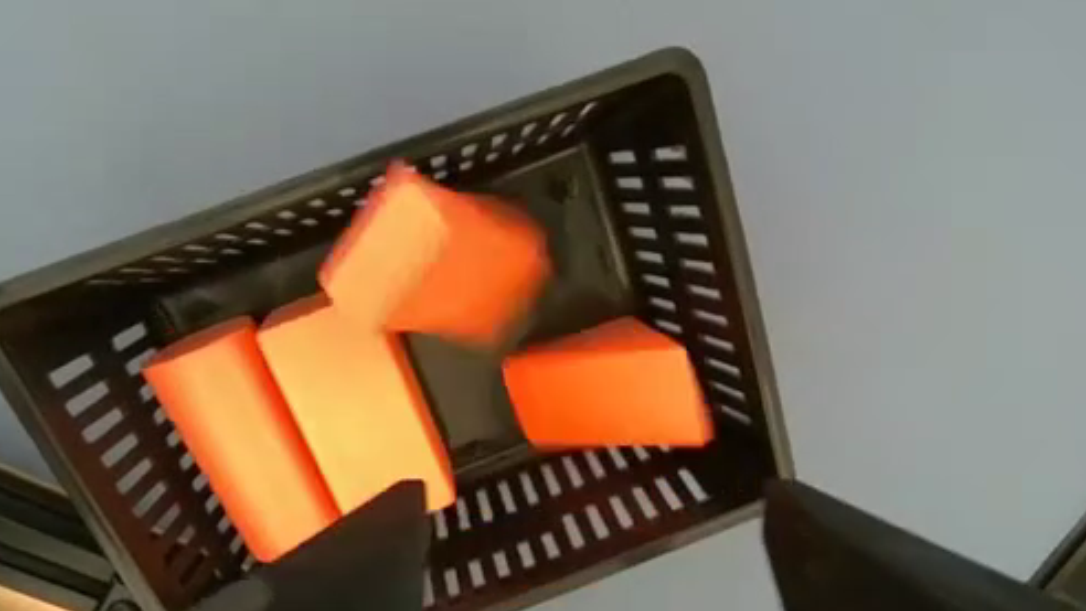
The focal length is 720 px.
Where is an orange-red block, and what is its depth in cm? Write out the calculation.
Location: (603, 387)
Edge pixels: (506, 384), (696, 380)
Apparent span = sqrt((696 - 506)^2 + (384 - 380)^2) = 190 px
Real span ≈ 5.2 cm
Depth = focal length * real span / apparent span = 720 * 5.2 / 190 = 19.7 cm
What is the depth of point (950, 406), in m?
0.255
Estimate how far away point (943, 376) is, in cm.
25.0
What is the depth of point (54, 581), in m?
0.195
